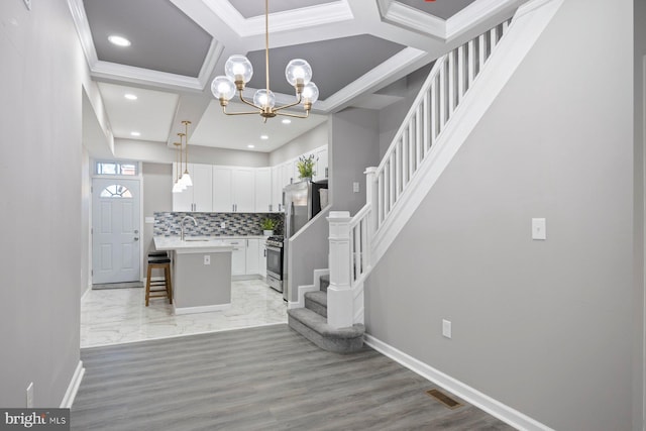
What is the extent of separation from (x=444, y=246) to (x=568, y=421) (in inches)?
50.9

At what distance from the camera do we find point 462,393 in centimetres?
261

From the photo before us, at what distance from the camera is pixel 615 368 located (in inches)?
70.6

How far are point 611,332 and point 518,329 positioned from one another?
0.52 m

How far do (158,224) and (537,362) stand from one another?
23.2 ft

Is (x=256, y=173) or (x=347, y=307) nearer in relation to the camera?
(x=347, y=307)

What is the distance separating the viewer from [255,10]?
265 centimetres

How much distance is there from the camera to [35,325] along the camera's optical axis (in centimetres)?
178

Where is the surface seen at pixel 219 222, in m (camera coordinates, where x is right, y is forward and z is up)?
(-2.26, 7.92, -0.15)

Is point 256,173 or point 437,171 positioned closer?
point 437,171

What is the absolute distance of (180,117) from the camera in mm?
5062

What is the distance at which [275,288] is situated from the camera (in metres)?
6.47

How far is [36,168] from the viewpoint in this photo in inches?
70.1

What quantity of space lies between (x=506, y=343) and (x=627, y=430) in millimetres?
698

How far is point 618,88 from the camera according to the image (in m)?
1.80

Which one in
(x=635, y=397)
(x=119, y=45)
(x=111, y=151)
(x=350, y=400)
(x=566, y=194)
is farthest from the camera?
(x=111, y=151)

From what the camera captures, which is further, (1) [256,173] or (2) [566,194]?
(1) [256,173]

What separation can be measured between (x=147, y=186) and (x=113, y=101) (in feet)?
9.49

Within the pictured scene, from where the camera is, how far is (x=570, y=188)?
2010 mm

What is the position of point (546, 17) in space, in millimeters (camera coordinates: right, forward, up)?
(1330, 2162, 1177)

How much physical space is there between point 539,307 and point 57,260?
2927 mm

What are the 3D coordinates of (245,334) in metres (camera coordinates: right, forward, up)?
(-0.85, 4.01, -1.31)

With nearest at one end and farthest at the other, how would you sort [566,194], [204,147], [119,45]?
1. [566,194]
2. [119,45]
3. [204,147]
